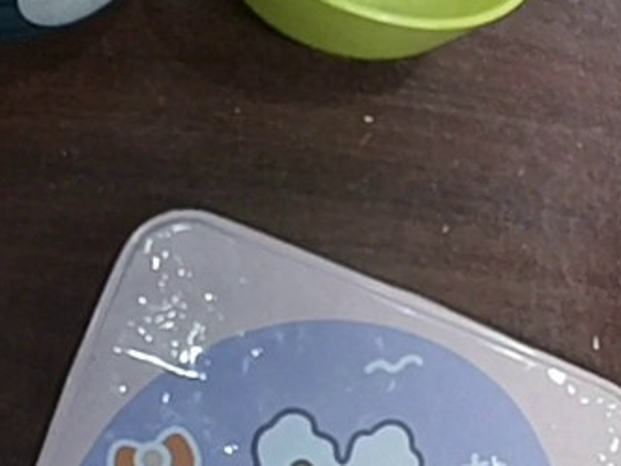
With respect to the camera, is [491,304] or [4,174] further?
[491,304]

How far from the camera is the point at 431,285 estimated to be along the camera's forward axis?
7.84 inches

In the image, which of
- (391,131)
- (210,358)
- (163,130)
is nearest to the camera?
(210,358)

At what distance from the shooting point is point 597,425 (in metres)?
0.19

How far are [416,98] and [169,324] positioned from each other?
0.12 m

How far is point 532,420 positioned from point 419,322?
5.0 centimetres

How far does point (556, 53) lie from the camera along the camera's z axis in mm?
243

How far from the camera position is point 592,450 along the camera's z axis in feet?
0.61

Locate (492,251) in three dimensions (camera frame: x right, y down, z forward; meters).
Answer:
(0.062, 0.006, 0.209)

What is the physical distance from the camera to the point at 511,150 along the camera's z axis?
222 millimetres

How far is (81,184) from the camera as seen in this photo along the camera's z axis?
0.18 meters

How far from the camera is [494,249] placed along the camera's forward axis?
209 millimetres

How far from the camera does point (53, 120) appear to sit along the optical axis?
182mm

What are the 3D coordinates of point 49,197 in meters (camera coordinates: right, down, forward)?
(-0.077, -0.011, 0.176)

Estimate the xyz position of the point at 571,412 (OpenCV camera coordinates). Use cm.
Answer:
(8.6, 5.8, 18.9)

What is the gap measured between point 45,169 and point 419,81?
5.12 inches

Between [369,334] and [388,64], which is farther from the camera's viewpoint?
[388,64]

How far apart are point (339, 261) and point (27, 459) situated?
0.359 ft

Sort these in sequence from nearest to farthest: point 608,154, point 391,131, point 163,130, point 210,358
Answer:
point 210,358, point 163,130, point 391,131, point 608,154

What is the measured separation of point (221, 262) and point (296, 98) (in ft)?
0.21

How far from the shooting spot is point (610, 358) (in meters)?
0.21

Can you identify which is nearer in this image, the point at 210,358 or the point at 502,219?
the point at 210,358

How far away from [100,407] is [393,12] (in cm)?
16.1
